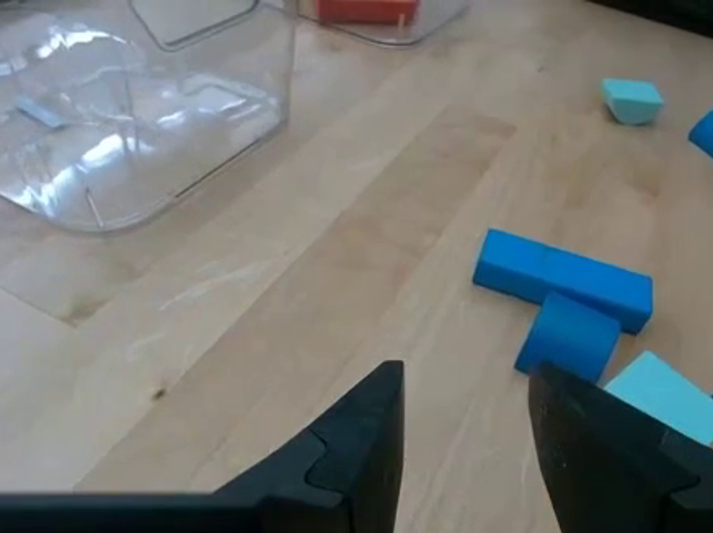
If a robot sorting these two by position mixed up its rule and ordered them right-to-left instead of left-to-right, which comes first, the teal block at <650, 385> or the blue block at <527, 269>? the teal block
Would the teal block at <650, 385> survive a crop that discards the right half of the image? no
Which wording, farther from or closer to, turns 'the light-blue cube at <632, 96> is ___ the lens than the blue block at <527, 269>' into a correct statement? farther from
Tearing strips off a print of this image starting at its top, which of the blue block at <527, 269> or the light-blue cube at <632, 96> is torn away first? the light-blue cube
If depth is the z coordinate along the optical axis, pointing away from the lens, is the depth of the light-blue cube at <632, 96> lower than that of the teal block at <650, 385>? no
